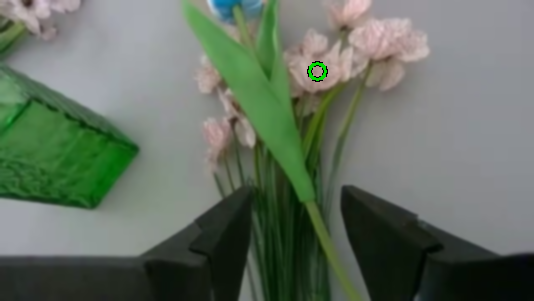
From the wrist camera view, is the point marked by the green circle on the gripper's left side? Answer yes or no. No.
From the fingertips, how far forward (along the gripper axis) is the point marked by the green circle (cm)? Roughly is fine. About 5 centimetres.
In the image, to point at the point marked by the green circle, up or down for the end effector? Up.
